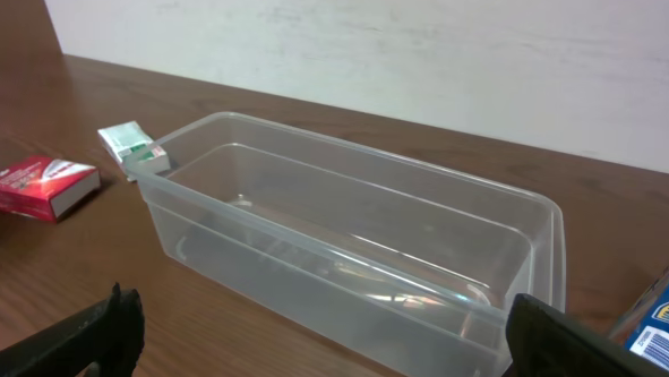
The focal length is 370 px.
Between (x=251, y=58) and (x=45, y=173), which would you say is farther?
(x=251, y=58)

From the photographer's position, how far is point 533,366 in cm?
8.6

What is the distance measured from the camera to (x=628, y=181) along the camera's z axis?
490 millimetres

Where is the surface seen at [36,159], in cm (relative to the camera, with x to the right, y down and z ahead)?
(-33.7, -3.3, 40.2)

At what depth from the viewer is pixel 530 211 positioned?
0.963 ft

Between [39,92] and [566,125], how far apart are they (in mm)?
904

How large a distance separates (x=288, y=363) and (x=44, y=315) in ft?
0.645

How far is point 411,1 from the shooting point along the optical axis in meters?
0.517

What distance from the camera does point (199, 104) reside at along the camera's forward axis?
25.64 inches

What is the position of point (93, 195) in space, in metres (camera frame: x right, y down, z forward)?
(-0.278, 0.008, 0.412)

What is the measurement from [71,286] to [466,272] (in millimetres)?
343

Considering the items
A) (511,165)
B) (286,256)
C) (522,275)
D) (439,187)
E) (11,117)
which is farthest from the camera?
(11,117)

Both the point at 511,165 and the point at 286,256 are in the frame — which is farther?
the point at 511,165

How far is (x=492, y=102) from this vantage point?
0.543 metres

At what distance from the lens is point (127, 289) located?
0.305m

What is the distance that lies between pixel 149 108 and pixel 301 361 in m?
0.542

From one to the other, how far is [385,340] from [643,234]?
1.114ft

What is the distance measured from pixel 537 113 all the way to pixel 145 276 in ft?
1.753

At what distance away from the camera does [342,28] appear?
57.6 centimetres

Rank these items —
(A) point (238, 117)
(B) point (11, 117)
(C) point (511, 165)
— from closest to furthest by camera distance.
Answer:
(A) point (238, 117)
(C) point (511, 165)
(B) point (11, 117)

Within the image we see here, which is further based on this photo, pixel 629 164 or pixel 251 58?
pixel 251 58

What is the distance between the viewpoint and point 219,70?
72.1cm

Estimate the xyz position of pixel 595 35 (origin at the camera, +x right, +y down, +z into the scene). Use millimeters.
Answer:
(323, -189, 458)
